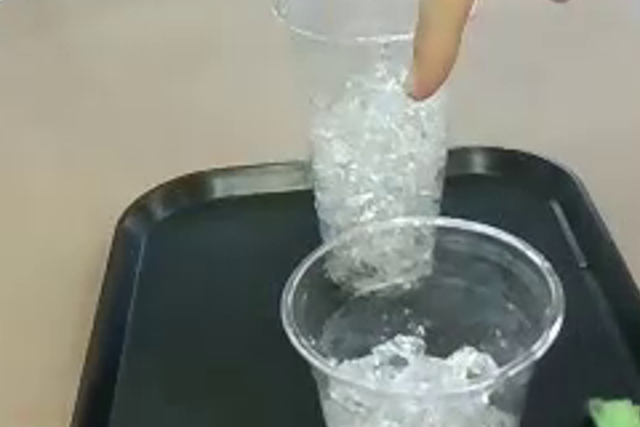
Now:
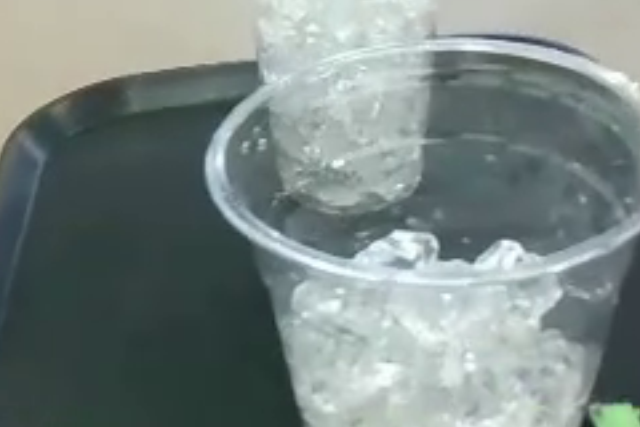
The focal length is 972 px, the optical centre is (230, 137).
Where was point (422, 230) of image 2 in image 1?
[416, 335]
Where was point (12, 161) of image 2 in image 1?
[122, 240]
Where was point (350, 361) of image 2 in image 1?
[362, 422]
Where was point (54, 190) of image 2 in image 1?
[156, 265]
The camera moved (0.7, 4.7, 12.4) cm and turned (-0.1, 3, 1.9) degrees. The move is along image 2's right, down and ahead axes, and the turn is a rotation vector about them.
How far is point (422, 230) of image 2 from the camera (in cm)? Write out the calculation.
Same point in image 1: (416, 335)
Lens distortion: small
Without the rotation = (416, 335) rotated by (0.1, -3, -1.9) degrees = (370, 326)
Shift in y = 326 - 230 = 96 px
Pixels from centre = 326 - 137 = 189 px
Depth = (focal length * move down - pixels from centre * move ahead) / shift = (972 * 4.7 - 189 * 12.4) / 96 = (4568.4 - 2343.6) / 96 = 2224.8 / 96 = 23.2 cm
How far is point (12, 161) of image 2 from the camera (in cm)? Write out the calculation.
Same point in image 1: (122, 240)
Lens distortion: small
Without the rotation = (122, 240) rotated by (0.1, -3, -1.9) degrees = (74, 243)
Shift in y = 243 - 161 = 82 px
Pixels from centre = 243 - 137 = 106 px
Depth = (focal length * move down - pixels from centre * move ahead) / shift = (972 * 4.7 - 106 * 12.4) / 82 = (4568.4 - 1314.4) / 82 = 3254 / 82 = 39.7 cm
